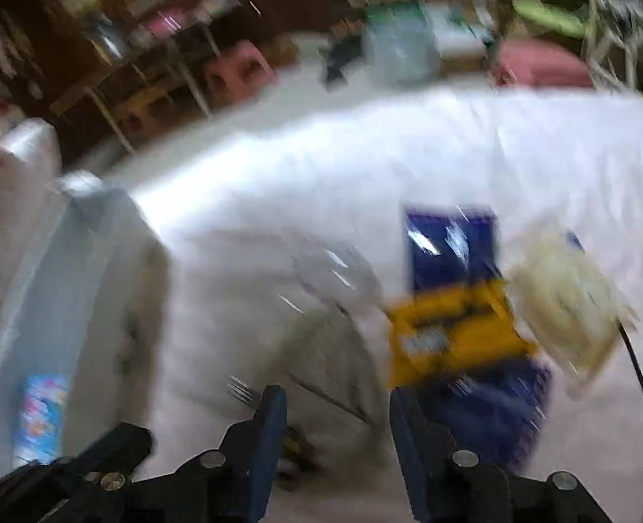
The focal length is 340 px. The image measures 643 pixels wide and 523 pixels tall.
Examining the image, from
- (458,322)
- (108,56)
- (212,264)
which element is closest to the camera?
(458,322)

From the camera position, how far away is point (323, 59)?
1601 mm

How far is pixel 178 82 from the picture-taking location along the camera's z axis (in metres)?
1.367

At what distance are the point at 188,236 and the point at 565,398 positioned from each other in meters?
0.365

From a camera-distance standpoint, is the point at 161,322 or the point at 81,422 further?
the point at 161,322

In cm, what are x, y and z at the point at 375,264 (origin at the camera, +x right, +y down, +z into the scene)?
(4.0, 0.2, 25.9)

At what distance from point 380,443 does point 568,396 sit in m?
0.122

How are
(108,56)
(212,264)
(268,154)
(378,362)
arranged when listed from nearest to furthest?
(378,362) → (212,264) → (268,154) → (108,56)

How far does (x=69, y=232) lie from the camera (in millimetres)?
313

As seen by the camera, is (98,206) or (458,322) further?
(98,206)

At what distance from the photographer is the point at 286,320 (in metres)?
0.252

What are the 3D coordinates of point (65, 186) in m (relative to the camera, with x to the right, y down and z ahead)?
(-0.290, -0.097, 0.304)

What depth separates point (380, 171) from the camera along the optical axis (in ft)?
1.064

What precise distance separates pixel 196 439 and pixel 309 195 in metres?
0.236

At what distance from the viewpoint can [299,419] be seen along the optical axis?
20.3 centimetres

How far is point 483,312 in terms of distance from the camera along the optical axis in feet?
0.599

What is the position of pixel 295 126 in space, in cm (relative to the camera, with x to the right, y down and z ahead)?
(-3.8, -19.1, 45.6)

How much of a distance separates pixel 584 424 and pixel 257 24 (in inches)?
84.87

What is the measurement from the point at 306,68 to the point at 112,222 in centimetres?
164.7

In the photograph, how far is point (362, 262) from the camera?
10.38 inches

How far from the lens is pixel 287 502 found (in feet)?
0.557

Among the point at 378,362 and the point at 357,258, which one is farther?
the point at 357,258

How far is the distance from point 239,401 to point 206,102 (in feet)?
5.221
